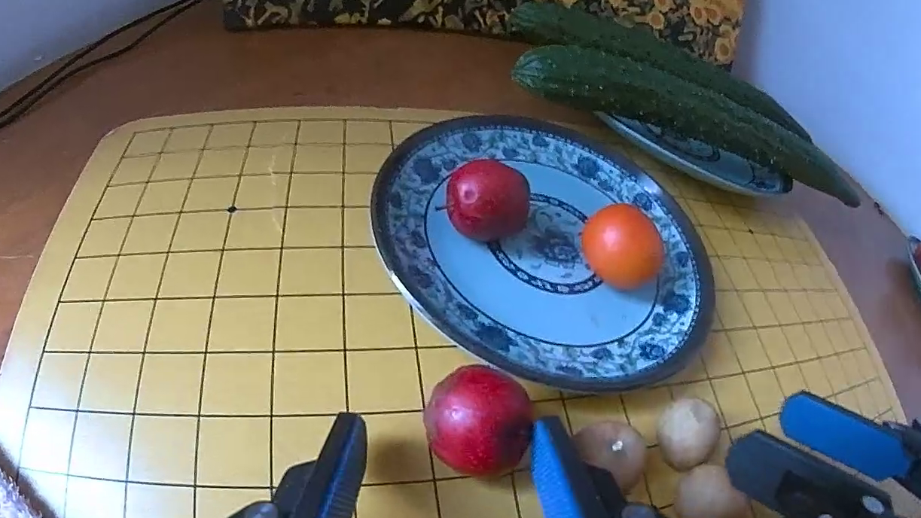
Q: How wide does the red apple near <479, 417> measure (millimetres)? Roughly is fine. Just the number.
A: 29
Q: Compute the norm of the vector from the orange near <621, 244> to the red apple near <479, 417>. Measure in millimetres. Roughly is fine. Just the number.
A: 90
Q: Need to know the nearer one: the blue-patterned plate near <521, 301> or the red apple near <479, 417>.
A: red apple
Q: What's the camera depth reading for the orange near <621, 244> (millimetres)? Roughly is fine. Just the number.
A: 160
